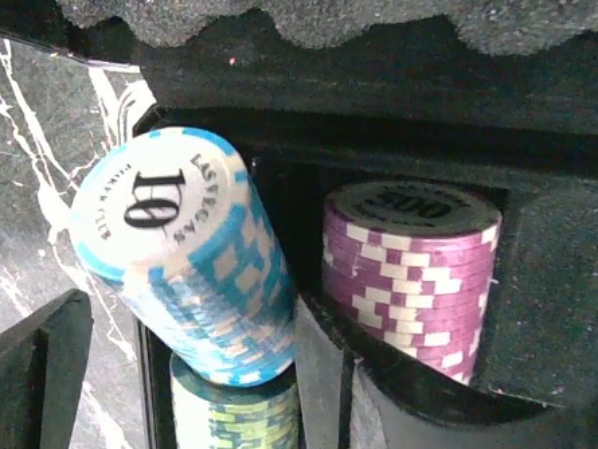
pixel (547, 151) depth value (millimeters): 119
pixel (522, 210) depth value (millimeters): 154
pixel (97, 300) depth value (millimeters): 223
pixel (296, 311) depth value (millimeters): 147
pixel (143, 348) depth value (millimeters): 178
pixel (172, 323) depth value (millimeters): 118
